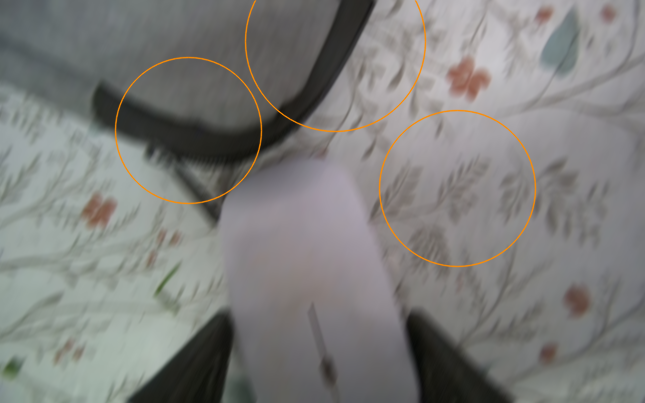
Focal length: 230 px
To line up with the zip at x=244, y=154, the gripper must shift left.
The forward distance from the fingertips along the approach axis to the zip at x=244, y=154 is 1.2 centimetres.
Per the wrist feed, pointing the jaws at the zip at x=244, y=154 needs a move up.
